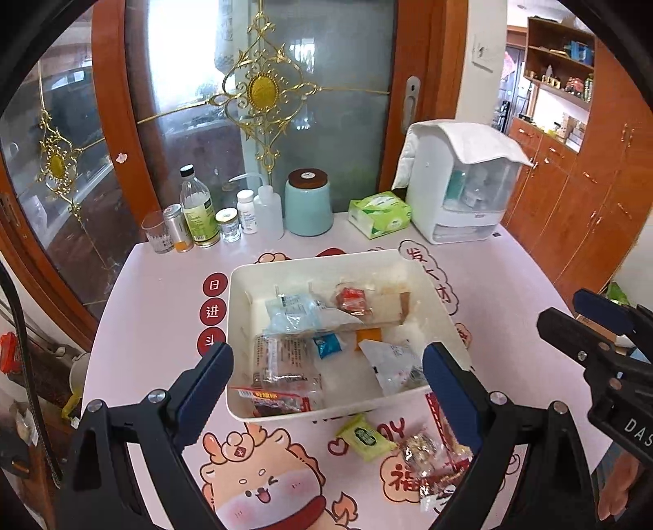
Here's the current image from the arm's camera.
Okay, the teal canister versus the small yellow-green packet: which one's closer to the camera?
small yellow-green packet
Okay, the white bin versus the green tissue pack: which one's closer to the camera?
white bin
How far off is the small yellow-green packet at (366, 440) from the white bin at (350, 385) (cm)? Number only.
10
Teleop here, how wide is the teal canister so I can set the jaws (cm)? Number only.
10
